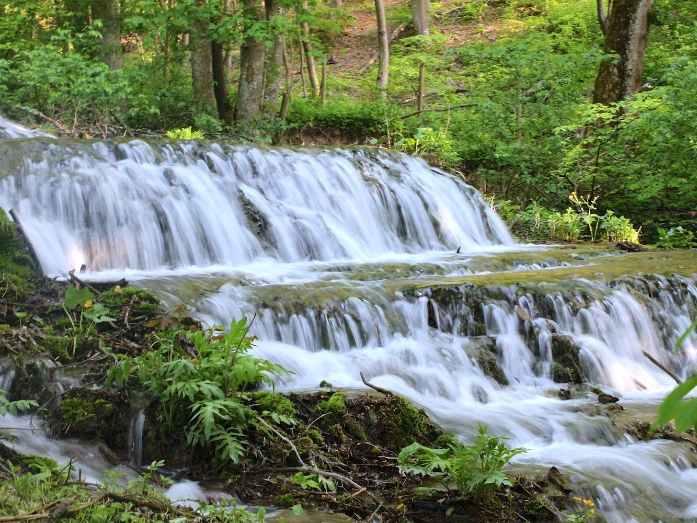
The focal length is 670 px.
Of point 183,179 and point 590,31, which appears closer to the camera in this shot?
point 183,179

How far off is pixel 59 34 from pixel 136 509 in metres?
13.2

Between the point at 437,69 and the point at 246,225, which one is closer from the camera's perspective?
the point at 246,225

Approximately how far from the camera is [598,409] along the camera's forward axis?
5.12 m

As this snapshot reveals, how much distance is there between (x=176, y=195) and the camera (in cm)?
874

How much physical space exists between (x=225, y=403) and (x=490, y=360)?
9.32 ft

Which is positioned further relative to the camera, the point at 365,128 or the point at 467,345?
the point at 365,128

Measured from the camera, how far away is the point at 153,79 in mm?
14764

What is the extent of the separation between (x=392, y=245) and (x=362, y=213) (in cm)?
70

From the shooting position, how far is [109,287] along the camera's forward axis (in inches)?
217

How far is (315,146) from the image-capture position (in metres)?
11.9

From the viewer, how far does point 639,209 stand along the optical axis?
41.9 ft

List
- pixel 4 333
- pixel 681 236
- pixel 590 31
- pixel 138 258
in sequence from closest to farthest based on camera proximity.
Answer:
pixel 4 333 → pixel 138 258 → pixel 681 236 → pixel 590 31

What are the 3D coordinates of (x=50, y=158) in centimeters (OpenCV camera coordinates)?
(-369, -128, 835)

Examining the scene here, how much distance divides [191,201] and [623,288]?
17.6 feet

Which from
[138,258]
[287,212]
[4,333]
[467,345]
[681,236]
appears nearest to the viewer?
[4,333]

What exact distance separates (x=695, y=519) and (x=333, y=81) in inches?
695

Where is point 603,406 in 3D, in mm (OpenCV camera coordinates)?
(1987, 1128, 5199)

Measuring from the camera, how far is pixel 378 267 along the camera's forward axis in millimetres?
8199

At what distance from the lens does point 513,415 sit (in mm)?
5067

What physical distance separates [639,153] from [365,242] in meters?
6.22

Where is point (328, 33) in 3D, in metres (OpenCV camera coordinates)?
(-0.79, -8.85, 25.95)

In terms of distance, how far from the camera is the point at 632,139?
41.4ft
